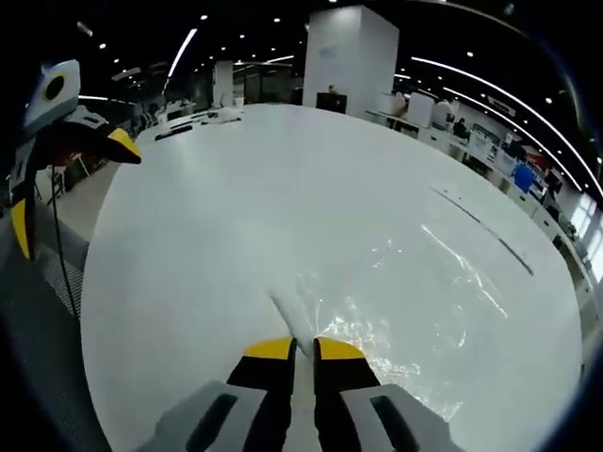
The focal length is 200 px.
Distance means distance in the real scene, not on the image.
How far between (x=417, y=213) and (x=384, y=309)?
179 millimetres

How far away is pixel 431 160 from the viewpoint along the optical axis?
522 millimetres

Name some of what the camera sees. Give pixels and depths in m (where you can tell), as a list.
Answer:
- bag (415, 292): 0.156 m
- white pillar (350, 52)

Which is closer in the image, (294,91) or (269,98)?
(294,91)

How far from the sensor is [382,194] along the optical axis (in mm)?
282

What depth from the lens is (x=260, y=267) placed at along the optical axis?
166 millimetres

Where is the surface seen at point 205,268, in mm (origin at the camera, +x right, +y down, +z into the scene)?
(-85, 25, 159)

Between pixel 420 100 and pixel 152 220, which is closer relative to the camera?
pixel 152 220

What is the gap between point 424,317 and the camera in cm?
13.7

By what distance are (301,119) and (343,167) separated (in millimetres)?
563

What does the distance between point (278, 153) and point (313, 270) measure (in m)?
0.296

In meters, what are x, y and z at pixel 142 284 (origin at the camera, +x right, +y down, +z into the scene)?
(-0.146, 0.040, 0.136)

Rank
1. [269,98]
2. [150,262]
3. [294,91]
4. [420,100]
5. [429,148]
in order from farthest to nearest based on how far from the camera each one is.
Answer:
1. [269,98]
2. [294,91]
3. [420,100]
4. [429,148]
5. [150,262]

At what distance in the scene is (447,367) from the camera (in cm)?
10.2

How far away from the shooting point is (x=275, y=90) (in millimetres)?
4012

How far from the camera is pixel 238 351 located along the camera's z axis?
0.369 feet

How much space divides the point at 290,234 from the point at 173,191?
0.204 meters

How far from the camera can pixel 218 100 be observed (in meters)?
3.963
